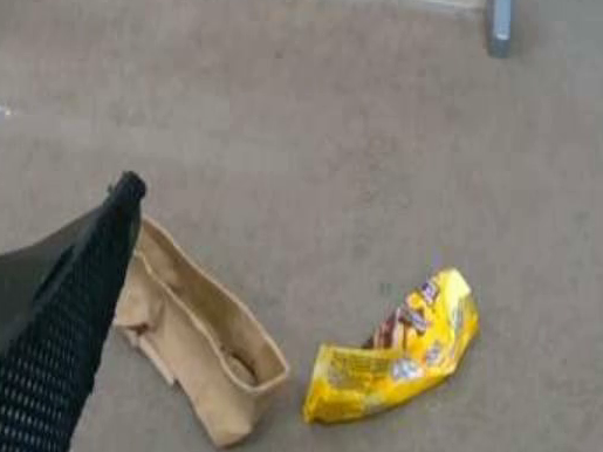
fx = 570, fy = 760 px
I want to know how far point (x=293, y=98) is from the camera. -> About 0.834 metres.
Give me the depth of point (x=61, y=103). -> About 0.794 metres.
Find the real distance, not the image one, between point (x=347, y=292) and point (x=445, y=73). -> About 0.433 metres.
